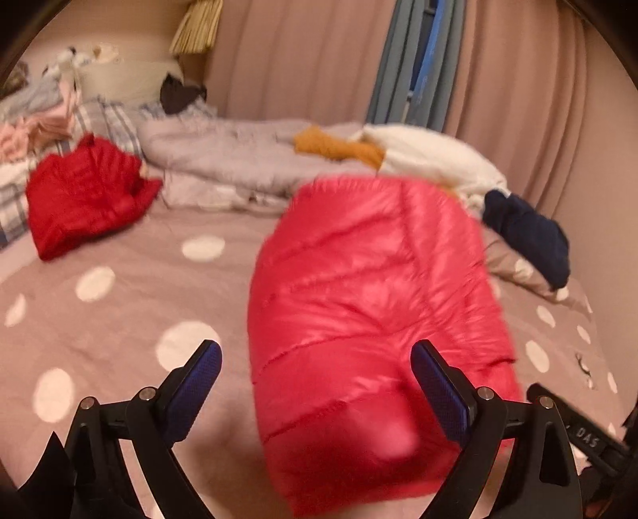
**Question:** Can you tell how far pixel (x=164, y=203) is from the camera? Use centimetres. Don't use digits.
**Answer:** forty centimetres

**Question:** How far away from the viewer does pixel (x=453, y=389) sit? Use centimetres. Don't use digits.
**Answer:** seven centimetres

**Question:** Give an estimate of the distance between the polka-dot bedspread near (x=120, y=304) and pixel (x=276, y=114). Use centimetres. Don't use digits.
**Answer:** one hundred thirty-one centimetres

